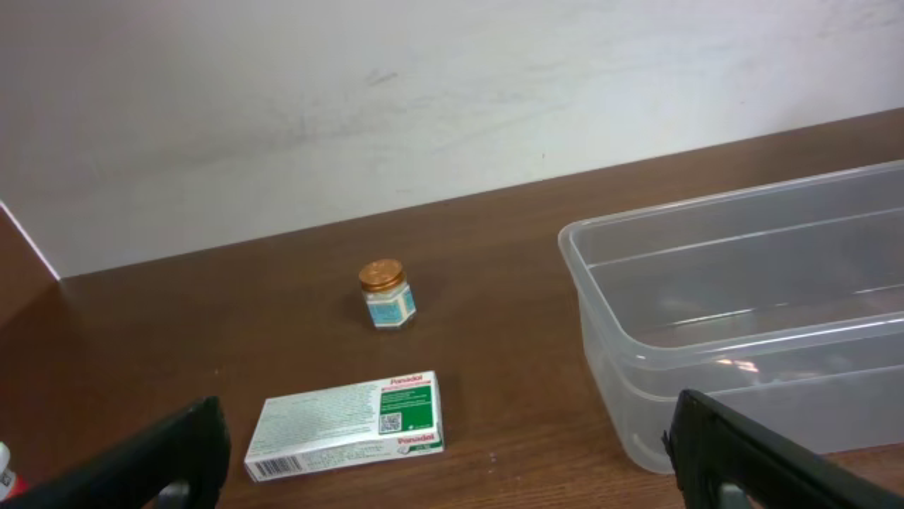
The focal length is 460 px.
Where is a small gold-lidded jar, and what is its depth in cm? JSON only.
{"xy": [384, 282], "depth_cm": 38.8}
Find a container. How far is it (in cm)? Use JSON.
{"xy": [739, 284], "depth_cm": 32.5}
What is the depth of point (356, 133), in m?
0.590
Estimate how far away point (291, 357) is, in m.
0.403
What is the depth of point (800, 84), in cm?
58.5
